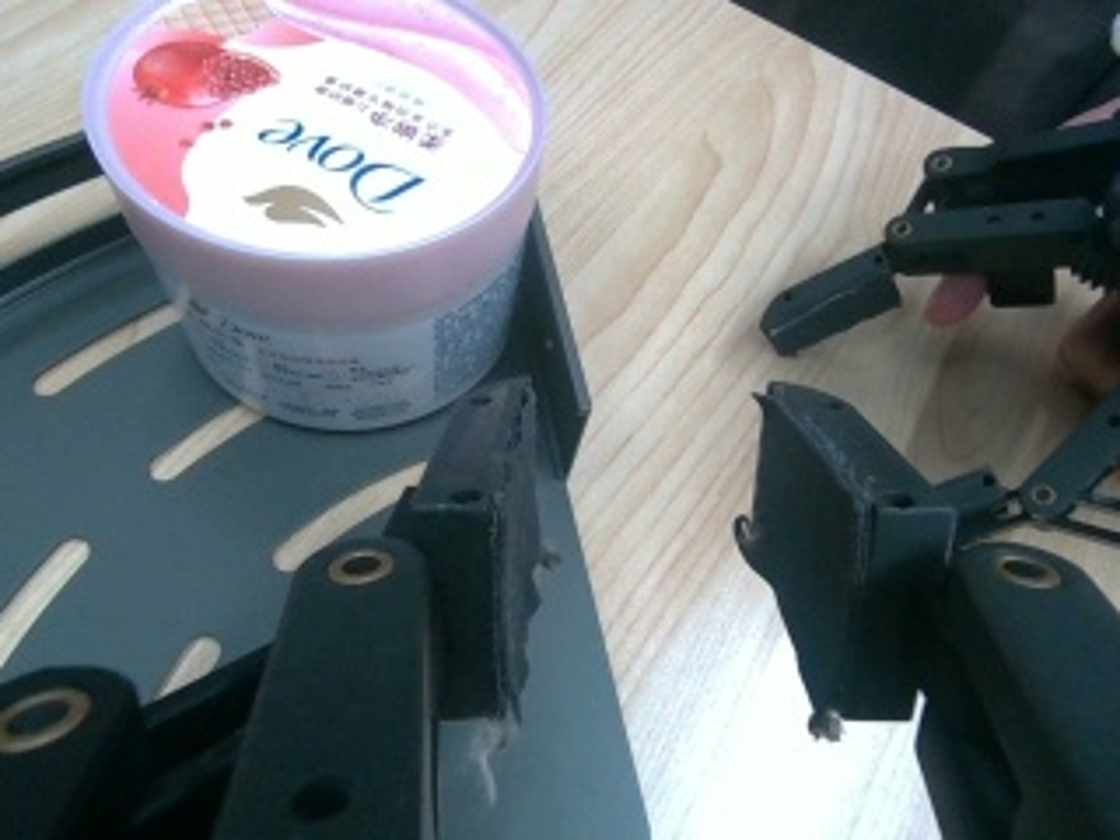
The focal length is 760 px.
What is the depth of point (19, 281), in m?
0.202
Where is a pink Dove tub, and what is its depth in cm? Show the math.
Pixel: (316, 131)
Endpoints: (124, 215), (530, 215)
Span in the image = 530 - 124 = 406 px
Real span ≈ 8.3 cm
Depth = focal length × real span / span in the image = 760 × 8.3 / 406 = 15.5 cm
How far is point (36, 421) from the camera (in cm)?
19.0
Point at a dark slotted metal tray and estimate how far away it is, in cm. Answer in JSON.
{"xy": [78, 551], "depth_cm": 17.7}
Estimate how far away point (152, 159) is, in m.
0.149
